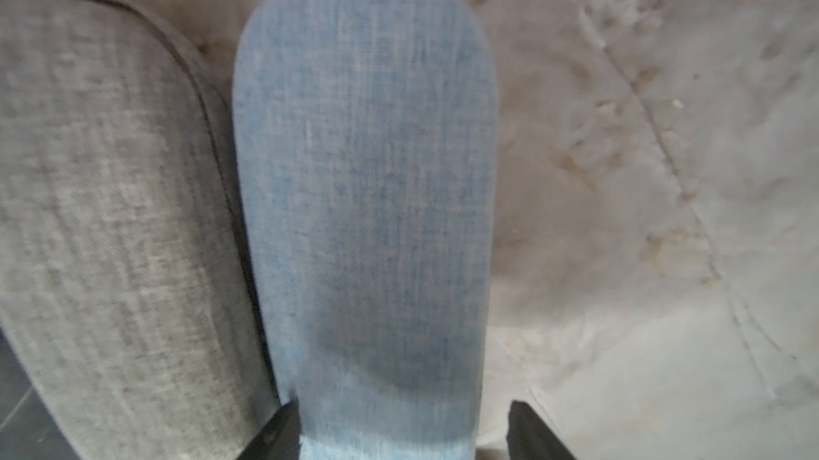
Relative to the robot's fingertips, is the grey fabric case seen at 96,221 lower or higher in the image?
The grey fabric case seen at 96,221 is higher in the image.
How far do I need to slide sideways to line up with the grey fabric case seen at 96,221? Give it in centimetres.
I'd say 6.2 centimetres left.
